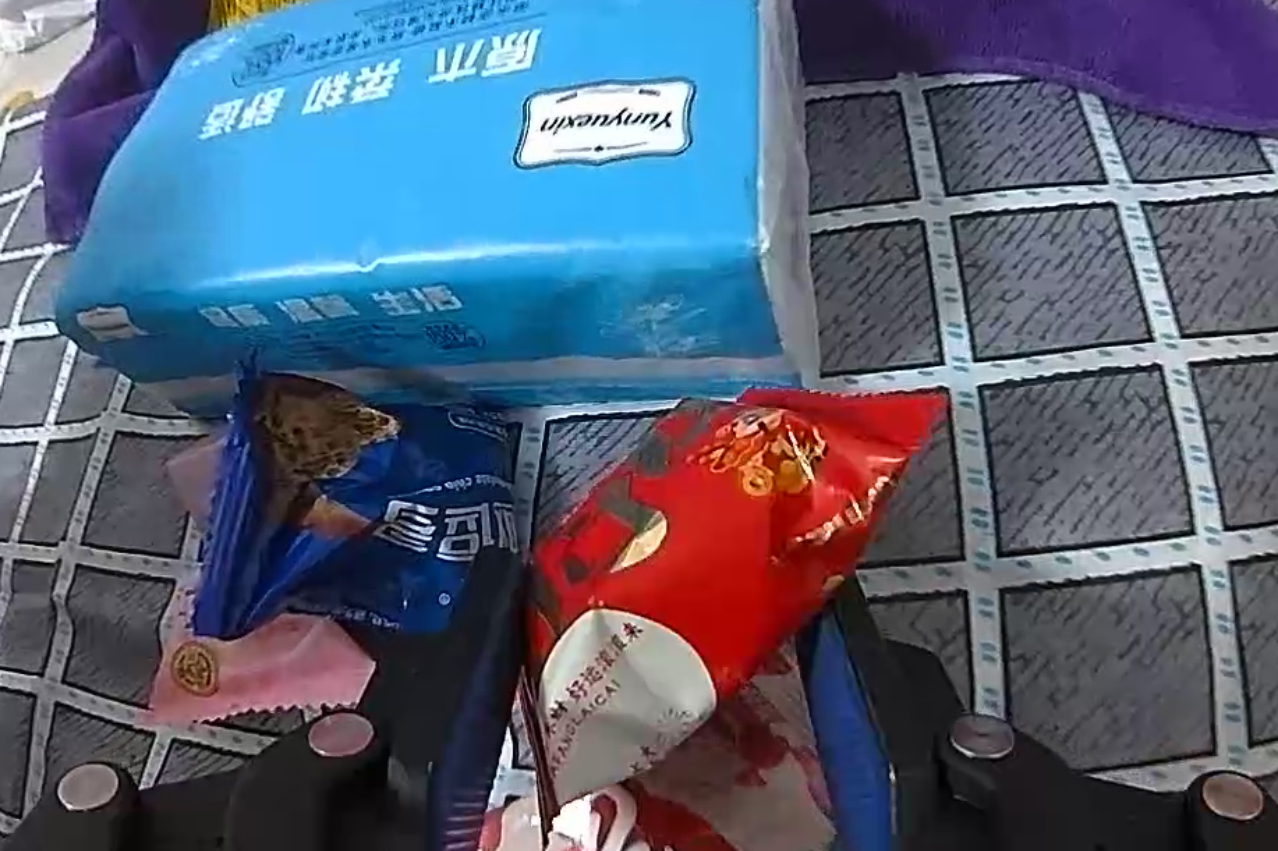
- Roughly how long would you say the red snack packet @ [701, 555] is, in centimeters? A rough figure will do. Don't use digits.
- Six centimetres.
